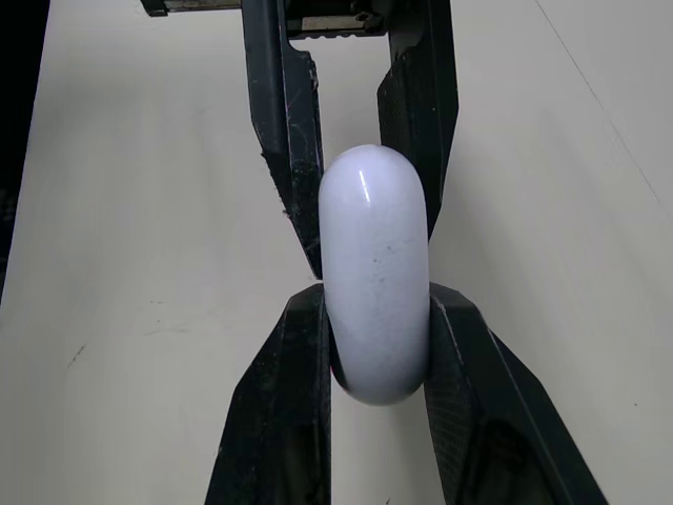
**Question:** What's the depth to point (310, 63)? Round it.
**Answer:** That's 9 centimetres.

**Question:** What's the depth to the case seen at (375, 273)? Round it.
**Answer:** That's 7 centimetres.

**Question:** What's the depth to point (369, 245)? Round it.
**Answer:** That's 7 centimetres.

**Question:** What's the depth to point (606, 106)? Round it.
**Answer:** That's 27 centimetres.

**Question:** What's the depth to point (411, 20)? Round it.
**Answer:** That's 10 centimetres.

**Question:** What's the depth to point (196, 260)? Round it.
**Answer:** That's 23 centimetres.

